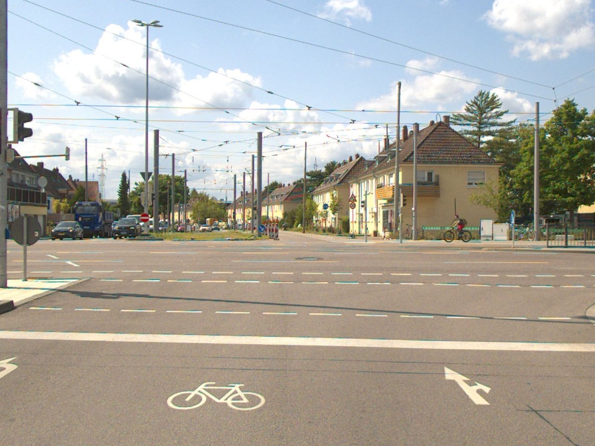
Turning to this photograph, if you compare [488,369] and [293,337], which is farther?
[293,337]

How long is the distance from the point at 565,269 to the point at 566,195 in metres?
33.3

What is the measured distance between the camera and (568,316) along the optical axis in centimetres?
1091

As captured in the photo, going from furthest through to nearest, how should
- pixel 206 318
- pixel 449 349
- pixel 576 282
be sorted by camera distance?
1. pixel 576 282
2. pixel 206 318
3. pixel 449 349

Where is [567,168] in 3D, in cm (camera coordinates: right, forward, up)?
(1779, 4657, 345)

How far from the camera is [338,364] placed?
24.5 ft

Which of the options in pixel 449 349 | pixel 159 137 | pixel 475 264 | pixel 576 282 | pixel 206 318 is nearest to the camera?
pixel 449 349

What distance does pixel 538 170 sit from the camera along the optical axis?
157 ft

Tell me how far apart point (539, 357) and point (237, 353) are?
3.33 meters

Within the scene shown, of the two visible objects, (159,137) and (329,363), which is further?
(159,137)

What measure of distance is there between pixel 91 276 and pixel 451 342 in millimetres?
9545

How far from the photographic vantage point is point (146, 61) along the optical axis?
49392mm

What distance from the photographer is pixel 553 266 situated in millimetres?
18794

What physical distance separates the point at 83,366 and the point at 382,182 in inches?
2536

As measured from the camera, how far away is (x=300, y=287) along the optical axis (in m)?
14.2

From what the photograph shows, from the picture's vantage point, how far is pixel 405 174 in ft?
206

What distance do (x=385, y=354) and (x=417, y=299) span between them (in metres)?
4.78

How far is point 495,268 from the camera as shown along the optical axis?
18307 mm

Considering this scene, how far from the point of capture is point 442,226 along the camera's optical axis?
52670 millimetres

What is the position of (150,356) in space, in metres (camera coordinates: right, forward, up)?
(-1.54, 7.61, -1.34)

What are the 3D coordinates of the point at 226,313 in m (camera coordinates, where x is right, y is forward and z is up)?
(-1.05, 10.72, -1.28)

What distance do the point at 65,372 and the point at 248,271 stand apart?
10470 mm

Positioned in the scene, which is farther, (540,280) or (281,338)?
(540,280)
